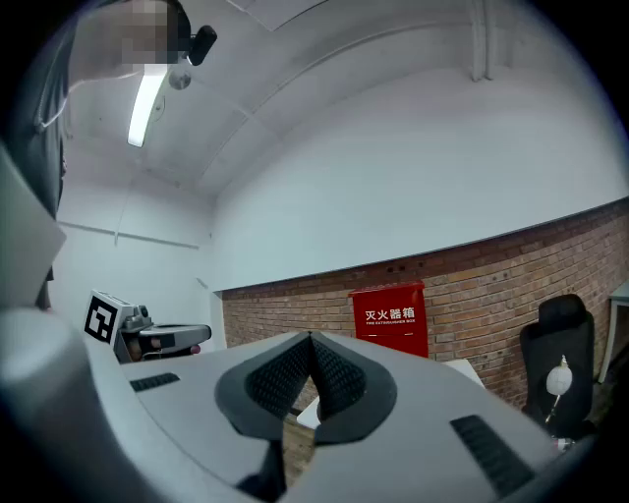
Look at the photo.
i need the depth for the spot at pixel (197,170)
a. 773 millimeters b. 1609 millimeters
b

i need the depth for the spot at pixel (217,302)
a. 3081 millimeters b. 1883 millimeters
b

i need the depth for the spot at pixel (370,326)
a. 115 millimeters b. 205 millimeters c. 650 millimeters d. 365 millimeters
c

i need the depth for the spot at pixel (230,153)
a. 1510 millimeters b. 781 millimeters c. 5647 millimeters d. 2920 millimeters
a

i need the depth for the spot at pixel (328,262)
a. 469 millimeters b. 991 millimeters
b

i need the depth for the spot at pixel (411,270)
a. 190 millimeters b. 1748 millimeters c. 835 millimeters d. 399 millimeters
c

